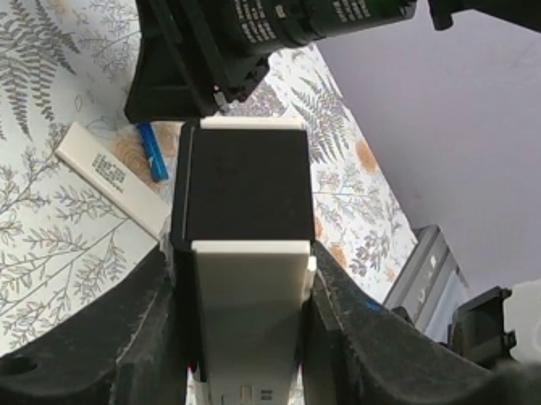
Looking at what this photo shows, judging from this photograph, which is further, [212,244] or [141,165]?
[141,165]

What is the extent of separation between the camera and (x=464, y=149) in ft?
2.509

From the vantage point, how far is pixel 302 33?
1.137 ft

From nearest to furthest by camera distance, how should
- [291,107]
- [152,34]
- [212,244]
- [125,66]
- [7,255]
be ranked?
[212,244] < [7,255] < [152,34] < [125,66] < [291,107]

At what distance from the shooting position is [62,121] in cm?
38.9

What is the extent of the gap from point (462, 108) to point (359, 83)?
0.127m

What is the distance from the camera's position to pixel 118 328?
9.0 cm

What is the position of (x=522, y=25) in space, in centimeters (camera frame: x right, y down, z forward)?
(12.3, -8.7, 30.8)

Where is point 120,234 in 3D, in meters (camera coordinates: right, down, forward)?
(-0.094, 0.020, 0.397)

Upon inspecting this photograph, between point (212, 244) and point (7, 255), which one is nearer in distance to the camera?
point (212, 244)

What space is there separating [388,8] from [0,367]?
28.9 cm

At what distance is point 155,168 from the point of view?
43.9 centimetres

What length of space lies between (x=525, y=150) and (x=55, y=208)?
567 mm

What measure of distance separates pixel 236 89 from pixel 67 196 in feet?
0.391

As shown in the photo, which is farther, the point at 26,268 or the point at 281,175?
the point at 26,268

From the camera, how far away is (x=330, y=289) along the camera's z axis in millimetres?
107

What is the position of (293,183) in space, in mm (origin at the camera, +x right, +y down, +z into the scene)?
(4, -3, 105)

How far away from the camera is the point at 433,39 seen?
0.729 m

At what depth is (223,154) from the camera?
4.28 inches

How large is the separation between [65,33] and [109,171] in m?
0.102

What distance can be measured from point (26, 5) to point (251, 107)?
0.745ft

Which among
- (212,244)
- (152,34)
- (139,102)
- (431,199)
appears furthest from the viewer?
(431,199)

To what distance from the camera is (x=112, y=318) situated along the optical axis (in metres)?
0.093
